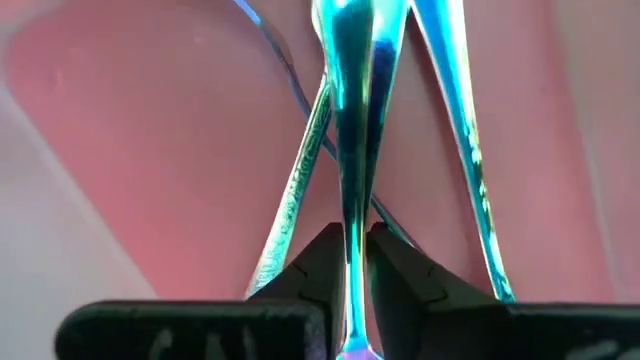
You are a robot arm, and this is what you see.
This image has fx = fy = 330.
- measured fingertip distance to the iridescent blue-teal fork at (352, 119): 4 cm
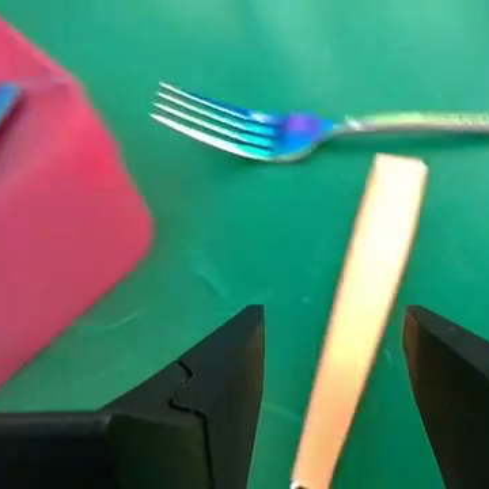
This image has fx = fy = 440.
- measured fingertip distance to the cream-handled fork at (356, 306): 3 cm
